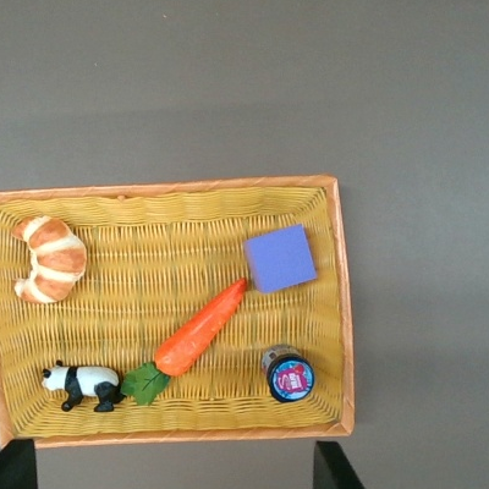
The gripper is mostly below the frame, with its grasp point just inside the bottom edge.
Does the basket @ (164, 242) lie closer than 250 mm to the tips of the claw?
nope
how far ahead of the gripper tips is the croissant along its axis
Report lengths in millimetres. No need to be exact.
363 mm
Give me the in-plane correction for aiming the gripper at the croissant. Report lengths in millimetres. No need to be exact.
left by 151 mm, up by 71 mm
